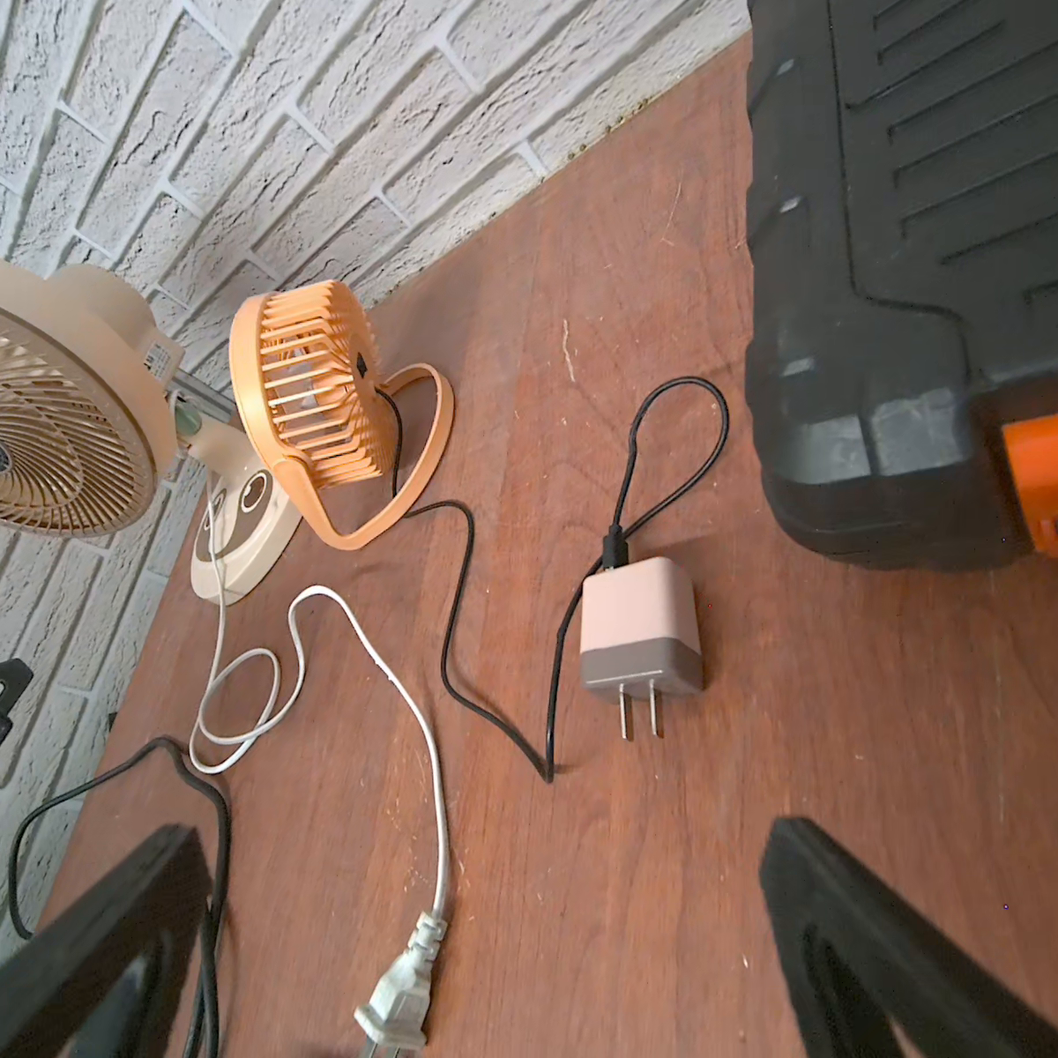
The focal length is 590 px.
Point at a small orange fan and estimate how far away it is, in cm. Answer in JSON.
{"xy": [300, 350], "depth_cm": 35.5}
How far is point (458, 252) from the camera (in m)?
0.52
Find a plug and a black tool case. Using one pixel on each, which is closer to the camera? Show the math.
Plug: pixel (641, 651), depth ≈ 21.0 cm
Black tool case: pixel (1053, 218), depth ≈ 12.6 cm
Compare the depths: 12.6 < 21.0
Answer: black tool case
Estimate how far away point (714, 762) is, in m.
0.20
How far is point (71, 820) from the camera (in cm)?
66.5
